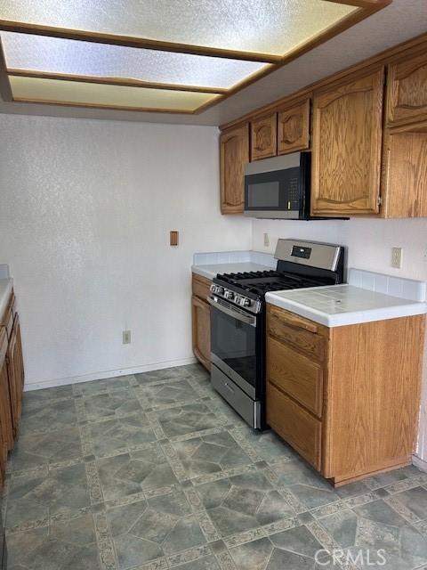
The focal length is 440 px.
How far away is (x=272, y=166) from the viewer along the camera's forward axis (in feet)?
9.61

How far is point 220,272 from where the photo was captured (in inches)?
137

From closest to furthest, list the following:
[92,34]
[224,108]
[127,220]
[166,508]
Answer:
[92,34]
[166,508]
[224,108]
[127,220]

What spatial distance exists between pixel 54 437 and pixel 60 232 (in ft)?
4.95

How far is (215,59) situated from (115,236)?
1.83 m

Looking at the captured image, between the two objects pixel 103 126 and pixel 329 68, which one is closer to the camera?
pixel 329 68

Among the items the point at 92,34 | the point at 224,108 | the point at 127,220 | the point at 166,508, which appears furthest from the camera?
the point at 127,220

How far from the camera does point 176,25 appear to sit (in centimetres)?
169

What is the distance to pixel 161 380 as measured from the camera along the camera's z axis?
11.9ft

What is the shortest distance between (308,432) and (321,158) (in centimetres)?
149

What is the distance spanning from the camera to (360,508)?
2.08m

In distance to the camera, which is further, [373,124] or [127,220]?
[127,220]

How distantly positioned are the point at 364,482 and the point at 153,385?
1.80 m

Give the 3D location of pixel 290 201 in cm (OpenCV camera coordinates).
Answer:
(48, -52, 275)

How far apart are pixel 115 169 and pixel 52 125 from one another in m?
0.54

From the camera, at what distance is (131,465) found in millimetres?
2457

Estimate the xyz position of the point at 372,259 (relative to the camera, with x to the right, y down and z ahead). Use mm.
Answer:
(926, -148, 2590)

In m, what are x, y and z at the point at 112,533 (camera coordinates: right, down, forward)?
(-0.44, 1.09, 1.95)

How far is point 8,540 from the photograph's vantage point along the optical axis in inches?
75.1

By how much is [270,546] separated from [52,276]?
96.5 inches

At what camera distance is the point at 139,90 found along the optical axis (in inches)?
103

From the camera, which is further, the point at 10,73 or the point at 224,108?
the point at 224,108

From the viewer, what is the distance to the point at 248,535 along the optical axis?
192cm
